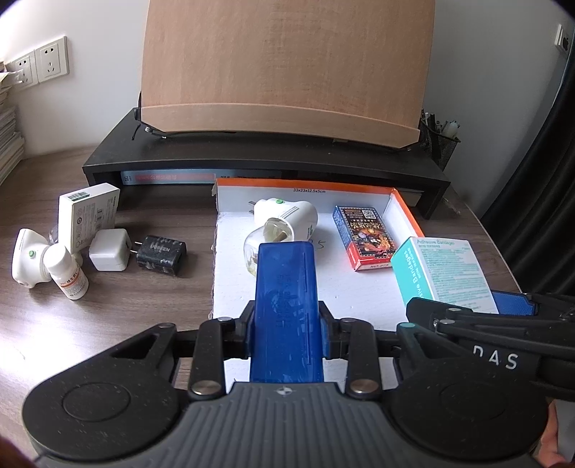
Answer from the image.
Between the black monitor riser at column 266, row 160 and the translucent blue plastic case at column 285, row 309, the nearer to the camera turns out to be the translucent blue plastic case.
The distance between the camera and the small white pill bottle at column 68, row 271 comes out to 7.5 in.
Between the brown wood-grain tabletop at column 107, row 316 and the black charger block at column 161, row 255, the distance is 3.3 in.
From where the picture was taken, the brown wood-grain tabletop at column 107, row 316 is about 8.3 in away.
From where the picture was taken, the surface at column 231, row 244 is about 11.4 in away.
